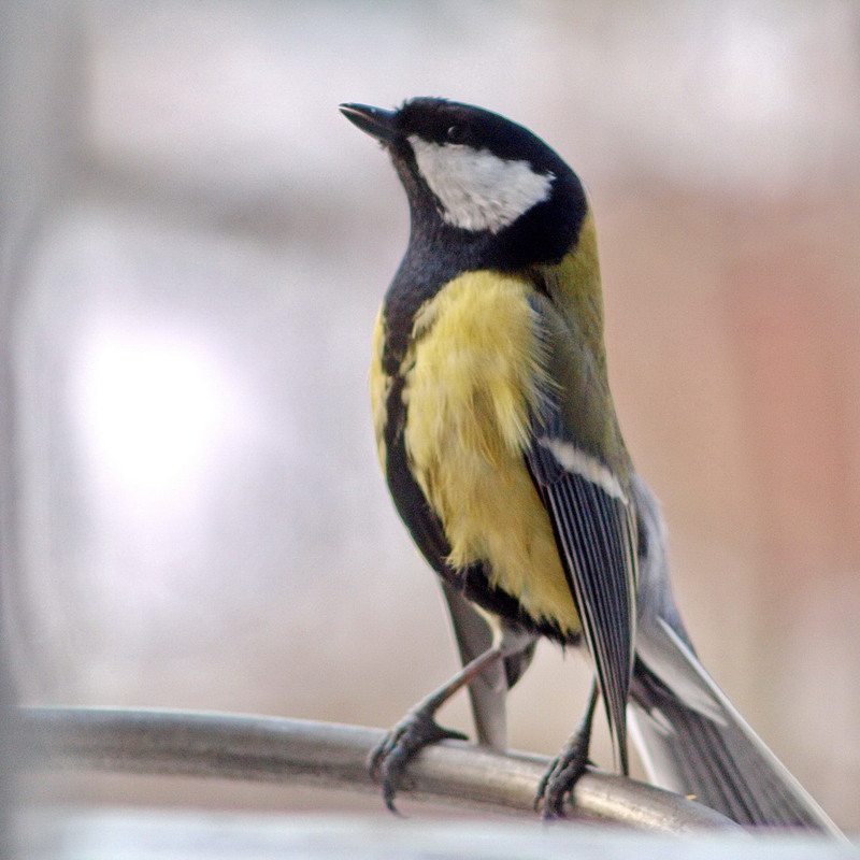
The great tit near [533, 469] is how far from the camera? Roughly is fine. Answer: about 8 inches
